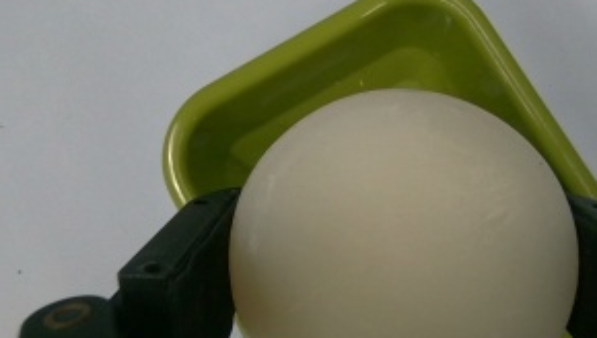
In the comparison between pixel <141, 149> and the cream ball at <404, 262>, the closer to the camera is the cream ball at <404, 262>.
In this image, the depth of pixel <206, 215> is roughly 0.08 m.
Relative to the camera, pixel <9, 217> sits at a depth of 0.16 m.
